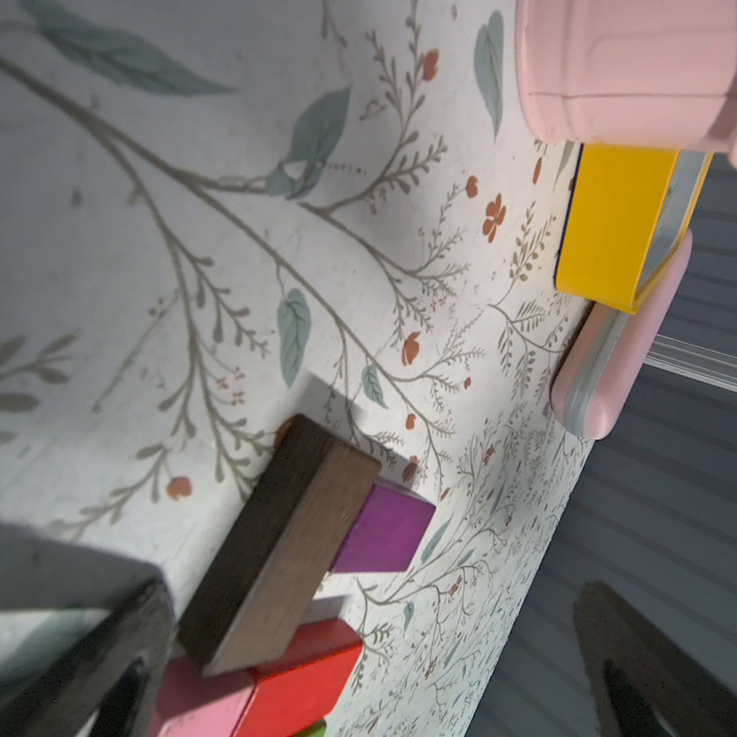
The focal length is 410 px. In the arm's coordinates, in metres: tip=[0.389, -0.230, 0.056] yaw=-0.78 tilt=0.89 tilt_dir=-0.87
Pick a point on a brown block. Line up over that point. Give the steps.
Brown block: at (255, 592)
Spot straight below the gripper: (305, 544)
Error right in the picture ≈ -0.016 m
Error up in the picture ≈ -0.002 m
Picture right, in the arm's axes = (cos(yaw), sin(yaw)) = (cos(-0.78), sin(-0.78)) = (0.711, -0.703)
Picture up, in the arm's axes = (-sin(yaw), cos(yaw)) = (0.703, 0.711)
Move = error right × picture right + error up × picture up = -0.016 × (0.711, -0.703) + (-0.002) × (0.703, 0.711) = (-0.013, 0.010) m
New position = tip + move = (0.389, -0.230) + (-0.013, 0.010) = (0.376, -0.220) m
Distance to move = √((-0.013)² + 0.010²) = 0.016 m
Lined up before moving (within 0.02 m)? 0.016 < 0.02, so yes
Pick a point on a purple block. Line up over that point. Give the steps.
Purple block: at (382, 541)
Spot straight below the gripper: (305, 544)
Error right in the picture ≈ 0.032 m
Error up in the picture ≈ -0.031 m
Picture right, in the arm's axes = (cos(yaw), sin(yaw)) = (cos(-0.78), sin(-0.78)) = (0.711, -0.703)
Picture up, in the arm's axes = (-sin(yaw), cos(yaw)) = (0.703, 0.711)
Move = error right × picture right + error up × picture up = 0.032 × (0.711, -0.703) + (-0.031) × (0.703, 0.711) = (0.001, -0.045) m
New position = tip + move = (0.389, -0.230) + (0.001, -0.045) = (0.390, -0.275) m
Distance to move = √(0.001² + (-0.045)²) = 0.045 m
Lined up before moving (within 0.02 m)? 0.045 ≥ 0.02, so no
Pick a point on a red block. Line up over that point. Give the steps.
Red block: at (300, 684)
Spot straight below the gripper: (305, 544)
Error right in the picture ≈ -0.009 m
Error up in the picture ≈ -0.058 m
Picture right, in the arm's axes = (cos(yaw), sin(yaw)) = (cos(-0.78), sin(-0.78)) = (0.711, -0.703)
Picture up, in the arm's axes = (-sin(yaw), cos(yaw)) = (0.703, 0.711)
Move = error right × picture right + error up × picture up = -0.009 × (0.711, -0.703) + (-0.058) × (0.703, 0.711) = (-0.047, -0.035) m
New position = tip + move = (0.389, -0.230) + (-0.047, -0.035) = (0.342, -0.265) m
Distance to move = √((-0.047)² + (-0.035)²) = 0.059 m
Lined up before moving (within 0.02 m)? 0.059 ≥ 0.02, so no
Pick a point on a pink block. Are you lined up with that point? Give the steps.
Pink block: at (198, 704)
Spot straight below the gripper: (305, 544)
Error right in the picture ≈ -0.035 m
Error up in the picture ≈ -0.022 m
Picture right, in the arm's axes = (cos(yaw), sin(yaw)) = (cos(-0.78), sin(-0.78)) = (0.711, -0.703)
Picture up, in the arm's axes = (-sin(yaw), cos(yaw)) = (0.703, 0.711)
Move = error right × picture right + error up × picture up = -0.035 × (0.711, -0.703) + (-0.022) × (0.703, 0.711) = (-0.040, 0.009) m
New position = tip + move = (0.389, -0.230) + (-0.040, 0.009) = (0.349, -0.221) m
Distance to move = √((-0.040)² + 0.009²) = 0.041 m
Lined up (within 0.02 m)? 0.041 ≥ 0.02, so no
